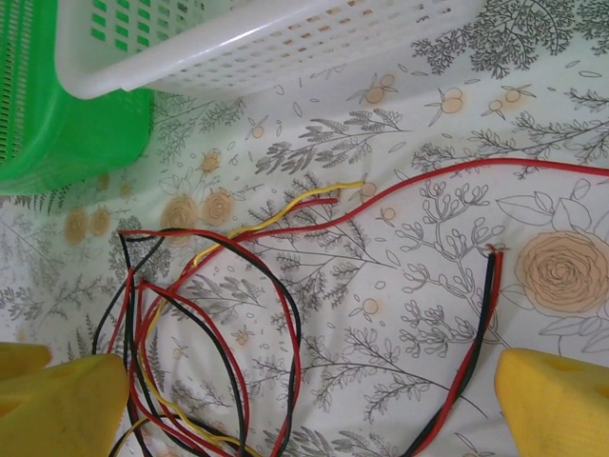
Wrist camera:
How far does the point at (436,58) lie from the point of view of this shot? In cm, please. 21.6 cm
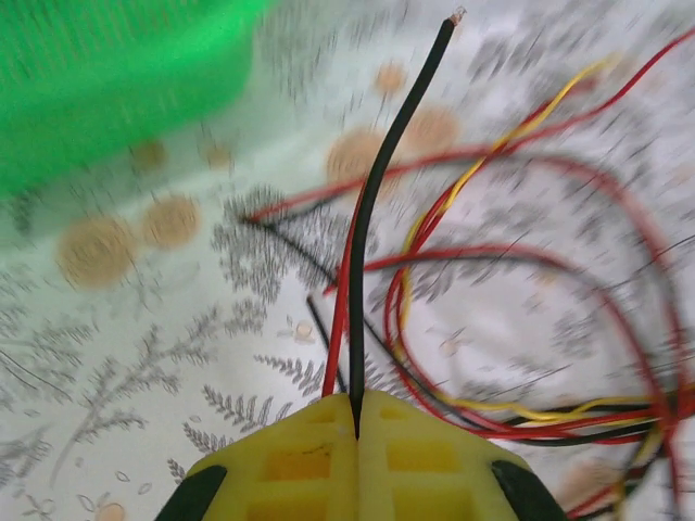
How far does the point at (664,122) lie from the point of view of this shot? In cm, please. 23.4 cm
